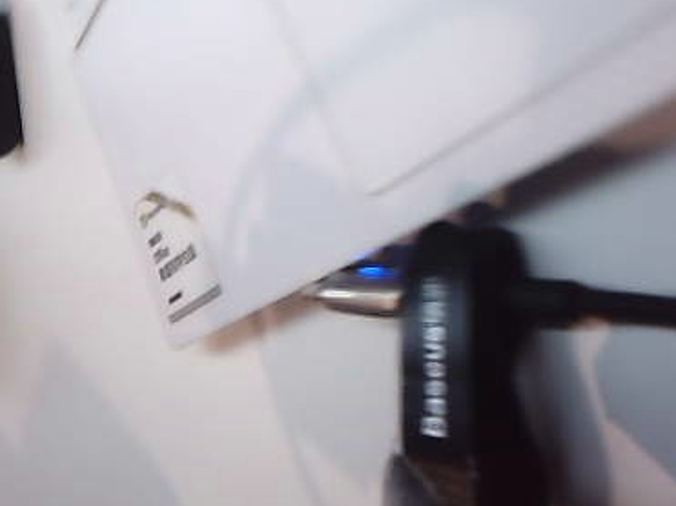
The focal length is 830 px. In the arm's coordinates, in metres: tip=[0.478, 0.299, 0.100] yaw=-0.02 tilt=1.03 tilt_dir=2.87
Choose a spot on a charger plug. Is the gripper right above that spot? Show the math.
Charger plug: pixel (467, 403)
Going straight down, the gripper lands at: (437, 369)
Gap right in the picture ≈ 0.006 m
Gap up in the picture ≈ -0.002 m
Picture right, in the arm's axes = (cos(yaw), sin(yaw)) = (cos(-0.02), sin(-0.02)) = (1.000, -0.020)
Picture up, in the arm's axes = (-sin(yaw), cos(yaw)) = (0.020, 1.000)
Move = gap right × picture right + gap up × picture up = 0.006 × (1.000, -0.020) + (-0.002) × (0.020, 1.000) = (0.006, -0.002) m
New position = tip + move = (0.478, 0.299) + (0.006, -0.002) = (0.484, 0.297) m
Distance to move = √(0.006² + (-0.002)²) = 0.006 m
Lined up (within 0.02 m)? 0.006 < 0.02, so yes
